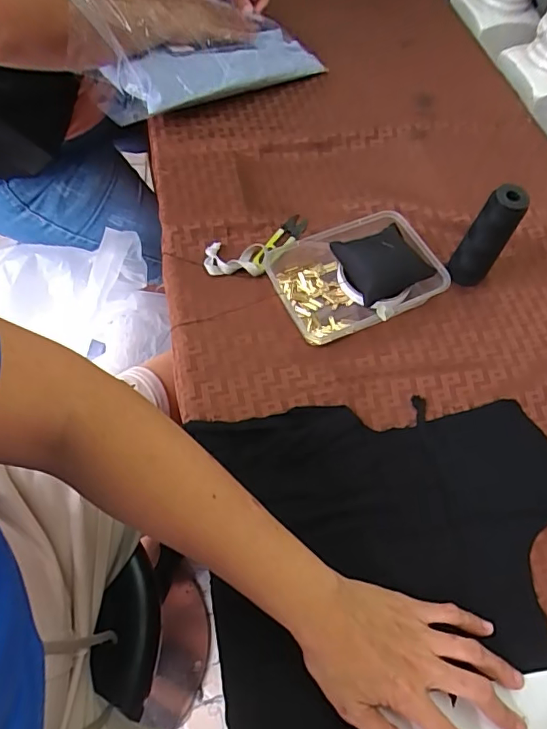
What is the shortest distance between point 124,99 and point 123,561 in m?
0.57

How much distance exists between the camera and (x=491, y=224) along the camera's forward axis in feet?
1.60

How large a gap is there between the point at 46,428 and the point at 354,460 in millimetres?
265

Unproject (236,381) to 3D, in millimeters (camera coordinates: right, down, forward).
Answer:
(-37, 17, 487)

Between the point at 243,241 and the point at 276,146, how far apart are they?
0.515 ft

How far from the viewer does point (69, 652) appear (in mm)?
400

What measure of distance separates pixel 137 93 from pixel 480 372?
1.686 feet

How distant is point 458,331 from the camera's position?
0.52m

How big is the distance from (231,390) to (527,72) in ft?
2.43

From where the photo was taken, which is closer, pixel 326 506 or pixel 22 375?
pixel 22 375

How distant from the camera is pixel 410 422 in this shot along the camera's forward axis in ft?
1.56

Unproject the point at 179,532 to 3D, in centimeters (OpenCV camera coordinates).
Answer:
(-6.1, 10.9, 31.8)

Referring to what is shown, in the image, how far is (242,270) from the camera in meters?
0.54

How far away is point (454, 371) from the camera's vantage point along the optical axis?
1.642 feet

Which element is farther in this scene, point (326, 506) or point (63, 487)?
point (63, 487)

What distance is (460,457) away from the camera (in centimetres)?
45.6

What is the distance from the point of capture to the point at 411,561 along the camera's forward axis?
16.07 inches

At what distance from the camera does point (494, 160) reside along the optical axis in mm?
652

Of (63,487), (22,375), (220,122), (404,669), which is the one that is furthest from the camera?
(220,122)

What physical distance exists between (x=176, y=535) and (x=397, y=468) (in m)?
0.22

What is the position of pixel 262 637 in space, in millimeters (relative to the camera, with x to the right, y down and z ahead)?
(-9, 209, 376)

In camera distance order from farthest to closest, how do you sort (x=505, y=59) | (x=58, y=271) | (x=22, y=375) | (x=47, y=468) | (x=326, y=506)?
(x=505, y=59)
(x=58, y=271)
(x=326, y=506)
(x=47, y=468)
(x=22, y=375)

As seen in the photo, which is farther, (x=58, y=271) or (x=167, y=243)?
(x=58, y=271)
